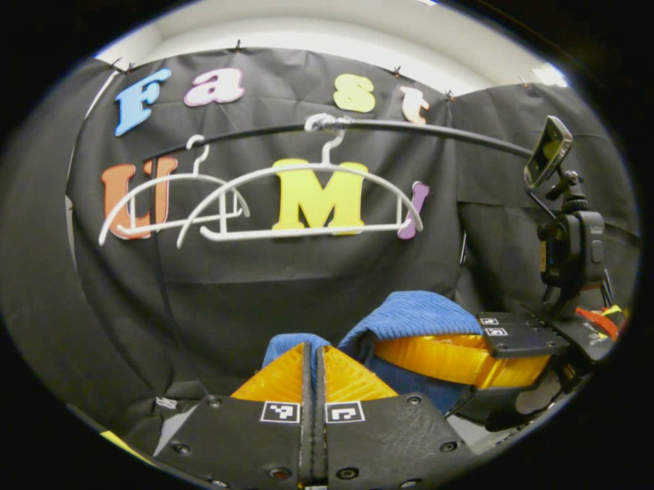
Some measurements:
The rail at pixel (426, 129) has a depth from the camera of 9.0 inches.
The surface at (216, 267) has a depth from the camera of 24.7 inches.
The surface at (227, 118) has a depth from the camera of 21.7 inches.
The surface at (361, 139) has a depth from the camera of 28.7 inches.
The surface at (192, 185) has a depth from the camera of 21.9 inches.
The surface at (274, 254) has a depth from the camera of 27.4 inches.
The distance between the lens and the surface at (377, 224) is 31.3 inches.
